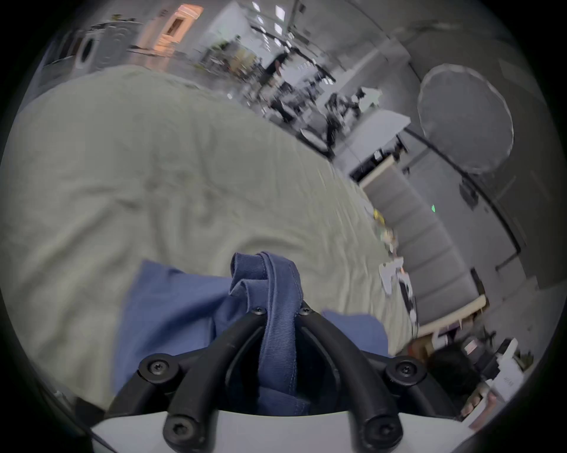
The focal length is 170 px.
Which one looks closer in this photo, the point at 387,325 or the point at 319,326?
the point at 319,326

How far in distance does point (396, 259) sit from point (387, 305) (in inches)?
14.98

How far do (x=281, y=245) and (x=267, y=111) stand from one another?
3.38 m

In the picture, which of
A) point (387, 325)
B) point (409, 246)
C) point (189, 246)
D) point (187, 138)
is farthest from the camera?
point (409, 246)

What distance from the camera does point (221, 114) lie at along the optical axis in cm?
49.9

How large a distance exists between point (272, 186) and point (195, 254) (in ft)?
0.88

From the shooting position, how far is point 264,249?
277mm

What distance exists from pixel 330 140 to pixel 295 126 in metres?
1.50

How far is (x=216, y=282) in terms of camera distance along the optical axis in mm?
165

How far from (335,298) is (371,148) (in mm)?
2995

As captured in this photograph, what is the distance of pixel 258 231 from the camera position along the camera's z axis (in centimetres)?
29.1

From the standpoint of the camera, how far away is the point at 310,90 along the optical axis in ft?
9.54

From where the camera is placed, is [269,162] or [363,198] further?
[363,198]

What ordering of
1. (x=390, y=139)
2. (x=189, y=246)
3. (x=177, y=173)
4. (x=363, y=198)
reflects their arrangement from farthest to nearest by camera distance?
1. (x=390, y=139)
2. (x=363, y=198)
3. (x=177, y=173)
4. (x=189, y=246)

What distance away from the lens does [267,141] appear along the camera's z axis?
595 millimetres

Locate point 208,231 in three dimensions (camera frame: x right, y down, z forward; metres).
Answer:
(-0.109, 0.005, 0.228)

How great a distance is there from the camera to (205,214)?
9.45 inches

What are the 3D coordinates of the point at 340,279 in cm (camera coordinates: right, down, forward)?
(13.3, 12.2, 36.9)

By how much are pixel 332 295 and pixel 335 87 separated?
610.9 centimetres

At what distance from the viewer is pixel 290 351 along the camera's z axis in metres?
0.08

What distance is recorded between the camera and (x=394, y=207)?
3.102 ft

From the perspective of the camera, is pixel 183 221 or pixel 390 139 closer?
pixel 183 221

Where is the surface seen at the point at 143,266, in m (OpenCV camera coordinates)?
(-0.153, 0.043, 0.138)
